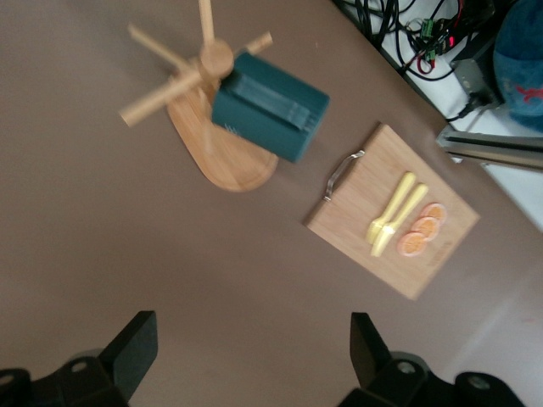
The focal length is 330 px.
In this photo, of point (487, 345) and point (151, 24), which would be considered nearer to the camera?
point (151, 24)

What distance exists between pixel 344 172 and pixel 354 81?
6.32 inches

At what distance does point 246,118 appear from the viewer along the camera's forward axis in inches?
12.00

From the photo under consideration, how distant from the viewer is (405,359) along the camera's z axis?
0.362ft

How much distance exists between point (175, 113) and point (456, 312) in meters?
0.79

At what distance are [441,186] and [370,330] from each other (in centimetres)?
62.9

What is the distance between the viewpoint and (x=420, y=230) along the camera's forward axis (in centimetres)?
68.2

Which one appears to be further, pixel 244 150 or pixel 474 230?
pixel 474 230

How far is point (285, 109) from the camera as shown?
0.29 m

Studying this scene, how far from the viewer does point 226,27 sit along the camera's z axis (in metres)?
0.50

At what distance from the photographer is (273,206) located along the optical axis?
60.0 cm

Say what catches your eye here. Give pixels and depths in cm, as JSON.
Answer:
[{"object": "rack", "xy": [227, 163], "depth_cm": 54.7}, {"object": "cup", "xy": [270, 108], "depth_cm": 29.4}]

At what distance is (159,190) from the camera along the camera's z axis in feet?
1.77

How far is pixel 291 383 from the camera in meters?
0.73

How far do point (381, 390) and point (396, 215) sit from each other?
605mm

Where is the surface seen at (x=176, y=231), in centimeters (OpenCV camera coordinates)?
(-16.7, 4.1, 56.6)

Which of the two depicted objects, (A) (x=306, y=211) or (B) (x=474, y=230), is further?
(B) (x=474, y=230)

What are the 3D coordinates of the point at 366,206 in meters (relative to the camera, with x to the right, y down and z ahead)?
(0.177, -0.001, 0.634)
